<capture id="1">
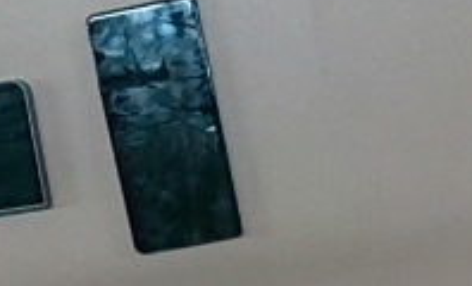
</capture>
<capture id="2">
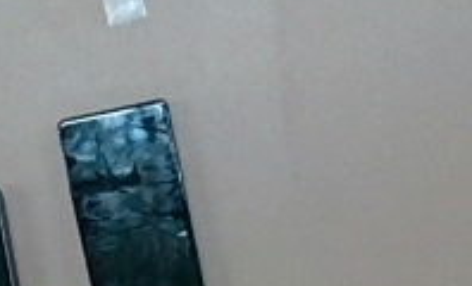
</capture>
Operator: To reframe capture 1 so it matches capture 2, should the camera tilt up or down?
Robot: up
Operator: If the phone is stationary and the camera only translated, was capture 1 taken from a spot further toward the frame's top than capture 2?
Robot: no
